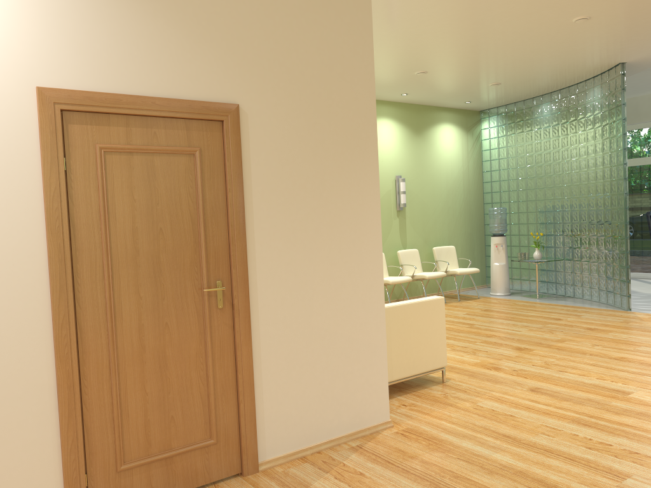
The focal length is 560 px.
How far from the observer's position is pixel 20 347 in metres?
2.57

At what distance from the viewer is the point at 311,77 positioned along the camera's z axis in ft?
11.4

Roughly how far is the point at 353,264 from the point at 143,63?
1.73 metres

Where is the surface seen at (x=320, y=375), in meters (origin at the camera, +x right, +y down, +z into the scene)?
(-0.03, 0.82, 3.54)

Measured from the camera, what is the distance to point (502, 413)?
4026 millimetres

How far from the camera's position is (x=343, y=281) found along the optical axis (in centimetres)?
364

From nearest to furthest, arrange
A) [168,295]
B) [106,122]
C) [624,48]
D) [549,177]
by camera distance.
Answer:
[106,122] → [168,295] → [624,48] → [549,177]

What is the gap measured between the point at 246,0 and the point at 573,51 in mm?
5122

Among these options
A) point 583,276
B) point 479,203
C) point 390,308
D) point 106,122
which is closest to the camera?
point 106,122

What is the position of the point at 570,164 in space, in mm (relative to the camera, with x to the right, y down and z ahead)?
(3886, -1255, 8939)

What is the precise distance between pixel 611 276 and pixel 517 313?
1.53m

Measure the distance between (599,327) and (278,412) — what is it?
193 inches

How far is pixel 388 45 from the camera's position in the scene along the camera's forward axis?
6.28 meters

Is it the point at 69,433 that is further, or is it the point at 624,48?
the point at 624,48

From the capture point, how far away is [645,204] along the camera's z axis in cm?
1088

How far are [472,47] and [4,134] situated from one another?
538 cm

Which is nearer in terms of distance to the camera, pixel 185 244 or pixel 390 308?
pixel 185 244

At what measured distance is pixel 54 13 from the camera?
264cm

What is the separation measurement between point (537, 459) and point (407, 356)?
1.45 m

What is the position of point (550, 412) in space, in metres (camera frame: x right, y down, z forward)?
(1.60, 1.20, 4.01)

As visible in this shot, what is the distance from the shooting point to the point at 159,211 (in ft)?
9.67

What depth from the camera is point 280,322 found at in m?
3.37

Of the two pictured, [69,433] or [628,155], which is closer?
[69,433]
